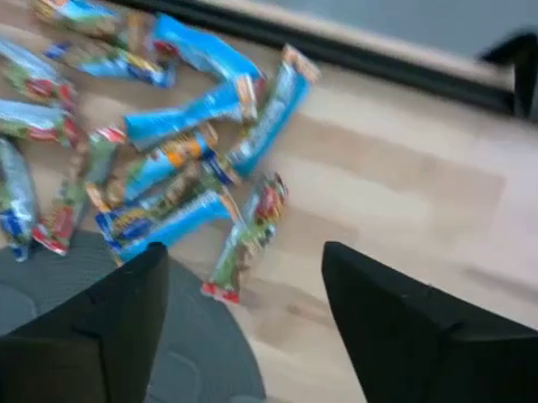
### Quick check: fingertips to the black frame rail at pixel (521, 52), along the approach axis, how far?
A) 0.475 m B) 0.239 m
B

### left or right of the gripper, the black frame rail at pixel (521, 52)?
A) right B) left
A

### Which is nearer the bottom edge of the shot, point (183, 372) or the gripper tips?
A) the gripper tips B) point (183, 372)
B

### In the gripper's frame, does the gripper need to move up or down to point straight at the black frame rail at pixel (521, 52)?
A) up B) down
A

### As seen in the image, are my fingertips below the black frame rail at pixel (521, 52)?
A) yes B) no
A

